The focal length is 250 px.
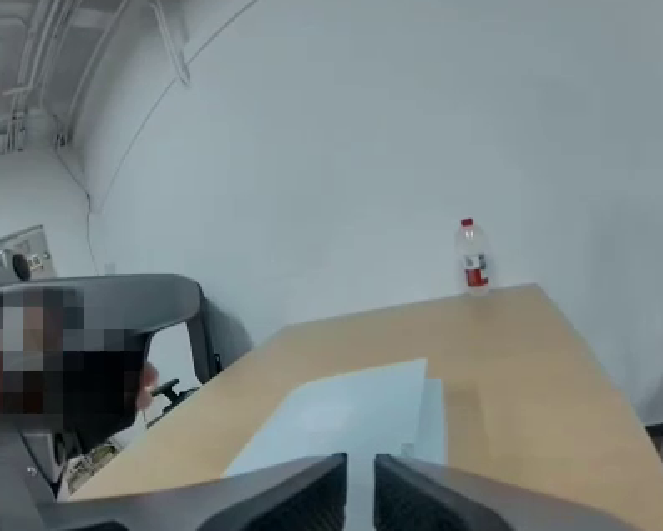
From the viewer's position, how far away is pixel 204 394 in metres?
0.652

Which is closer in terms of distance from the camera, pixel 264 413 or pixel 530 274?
pixel 264 413

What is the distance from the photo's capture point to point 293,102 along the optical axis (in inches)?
33.66

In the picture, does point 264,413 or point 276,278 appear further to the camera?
point 276,278

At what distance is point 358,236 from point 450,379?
1.921 ft

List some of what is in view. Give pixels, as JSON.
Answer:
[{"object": "pale cover", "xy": [346, 404]}]

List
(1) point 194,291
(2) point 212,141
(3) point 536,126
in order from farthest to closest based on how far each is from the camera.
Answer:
1. (2) point 212,141
2. (3) point 536,126
3. (1) point 194,291

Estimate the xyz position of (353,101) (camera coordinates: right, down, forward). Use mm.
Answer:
(56, -523, 764)

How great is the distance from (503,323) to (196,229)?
1322 mm

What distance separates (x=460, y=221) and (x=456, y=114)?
0.308 metres

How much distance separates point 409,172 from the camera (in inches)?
29.01

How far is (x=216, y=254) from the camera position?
3.910ft

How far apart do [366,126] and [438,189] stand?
11.63 inches

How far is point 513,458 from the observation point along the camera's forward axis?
0.572 feet

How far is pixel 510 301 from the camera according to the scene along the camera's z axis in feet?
1.844

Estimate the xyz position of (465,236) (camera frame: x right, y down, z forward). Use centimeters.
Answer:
(37.2, -9.6, 66.5)

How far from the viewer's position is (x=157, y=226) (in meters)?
1.380

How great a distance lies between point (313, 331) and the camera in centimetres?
88.0
